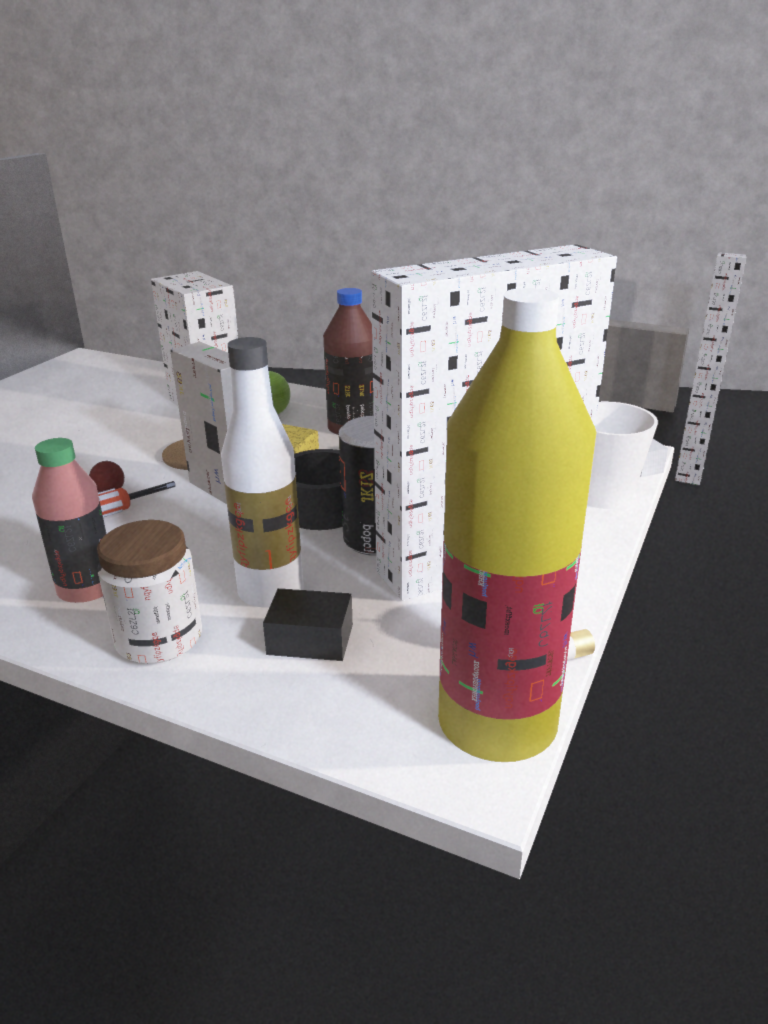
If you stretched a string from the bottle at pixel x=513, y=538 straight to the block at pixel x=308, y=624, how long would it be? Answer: 9.1 inches.
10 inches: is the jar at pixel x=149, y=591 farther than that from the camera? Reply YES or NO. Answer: YES.
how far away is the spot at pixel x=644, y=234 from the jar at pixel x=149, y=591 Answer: 116.3 inches.
